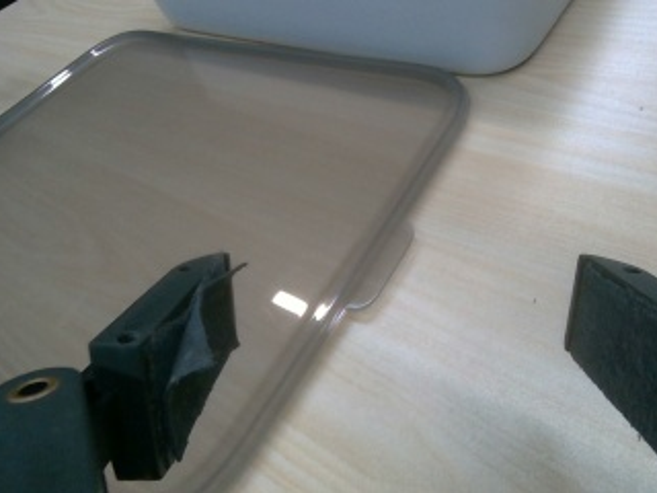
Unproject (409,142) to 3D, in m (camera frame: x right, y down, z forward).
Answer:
(0.040, -0.051, 0.217)

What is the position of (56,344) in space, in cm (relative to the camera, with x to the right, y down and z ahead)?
(-11.9, 4.3, 20.4)

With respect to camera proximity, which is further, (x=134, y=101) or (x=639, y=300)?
(x=134, y=101)

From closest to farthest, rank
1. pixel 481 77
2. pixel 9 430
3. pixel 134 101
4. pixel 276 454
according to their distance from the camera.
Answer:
1. pixel 9 430
2. pixel 276 454
3. pixel 481 77
4. pixel 134 101

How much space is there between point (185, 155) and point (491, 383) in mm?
202

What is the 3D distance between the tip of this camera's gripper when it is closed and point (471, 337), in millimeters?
60

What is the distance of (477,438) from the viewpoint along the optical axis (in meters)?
0.135

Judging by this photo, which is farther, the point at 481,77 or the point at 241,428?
the point at 481,77

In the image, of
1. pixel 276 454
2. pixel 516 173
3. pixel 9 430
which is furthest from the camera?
pixel 516 173

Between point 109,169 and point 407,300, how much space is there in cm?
20.0

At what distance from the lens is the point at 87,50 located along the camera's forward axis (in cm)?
38.0

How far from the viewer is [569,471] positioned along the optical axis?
0.123 meters

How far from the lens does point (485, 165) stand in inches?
7.71

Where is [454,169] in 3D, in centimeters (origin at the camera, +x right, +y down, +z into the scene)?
(5.7, -3.5, 19.9)

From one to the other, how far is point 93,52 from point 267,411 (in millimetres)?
344

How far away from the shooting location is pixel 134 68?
0.338 metres

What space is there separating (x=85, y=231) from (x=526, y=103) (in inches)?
9.25

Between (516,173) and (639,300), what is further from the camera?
(516,173)

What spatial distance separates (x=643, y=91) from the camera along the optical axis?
19.5 cm

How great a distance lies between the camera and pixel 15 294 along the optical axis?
23.0 cm

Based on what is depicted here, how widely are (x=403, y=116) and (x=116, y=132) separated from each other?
0.608ft

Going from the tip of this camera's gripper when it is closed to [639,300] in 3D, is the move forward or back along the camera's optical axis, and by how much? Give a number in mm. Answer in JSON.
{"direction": "back", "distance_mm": 39}

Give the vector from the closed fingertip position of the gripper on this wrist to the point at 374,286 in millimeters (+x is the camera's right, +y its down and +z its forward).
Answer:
(2, 9, 65)

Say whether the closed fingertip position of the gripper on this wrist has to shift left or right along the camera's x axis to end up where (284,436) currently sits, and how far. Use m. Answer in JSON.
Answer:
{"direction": "left", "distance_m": 0.031}

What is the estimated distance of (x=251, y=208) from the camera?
21.9 cm

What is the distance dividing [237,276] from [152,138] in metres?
0.129

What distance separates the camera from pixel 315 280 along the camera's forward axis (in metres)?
0.186
